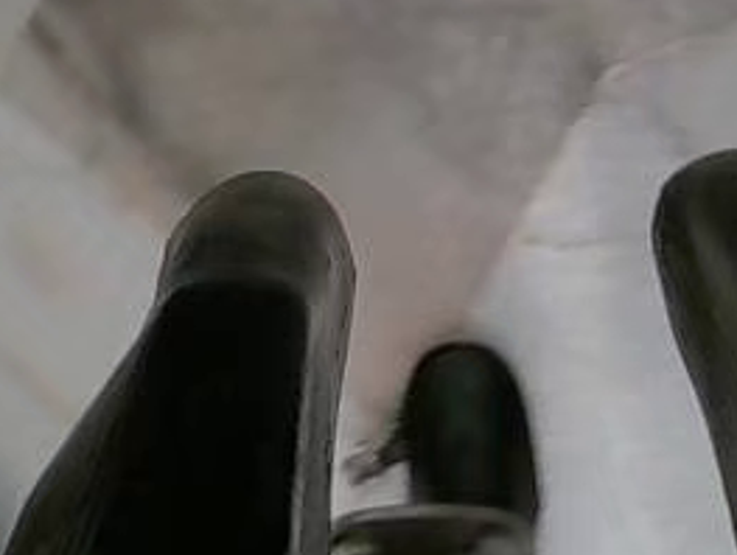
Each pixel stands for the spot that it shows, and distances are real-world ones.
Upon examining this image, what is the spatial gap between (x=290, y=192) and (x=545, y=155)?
546mm

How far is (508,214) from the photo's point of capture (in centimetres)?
63.6

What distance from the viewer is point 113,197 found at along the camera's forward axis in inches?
25.96

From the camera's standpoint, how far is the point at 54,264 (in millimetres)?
665

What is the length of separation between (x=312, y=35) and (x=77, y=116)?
0.484 feet

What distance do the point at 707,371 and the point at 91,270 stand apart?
0.600 m

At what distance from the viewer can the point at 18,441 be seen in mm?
675

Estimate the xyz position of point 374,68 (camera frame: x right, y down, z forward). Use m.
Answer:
(0.003, -0.118, 0.639)

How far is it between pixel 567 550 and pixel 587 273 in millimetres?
153

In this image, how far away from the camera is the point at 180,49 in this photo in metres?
0.650

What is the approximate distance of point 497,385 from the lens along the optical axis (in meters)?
0.633

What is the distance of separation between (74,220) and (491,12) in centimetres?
27.0

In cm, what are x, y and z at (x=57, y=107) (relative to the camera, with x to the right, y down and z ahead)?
(-18.4, -10.0, 66.0)

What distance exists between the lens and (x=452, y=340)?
2.114 ft

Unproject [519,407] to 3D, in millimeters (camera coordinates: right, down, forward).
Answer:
(83, 71, 639)

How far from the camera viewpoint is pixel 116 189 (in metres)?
0.659

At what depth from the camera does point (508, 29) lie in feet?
2.064

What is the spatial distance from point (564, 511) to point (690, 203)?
0.569 m
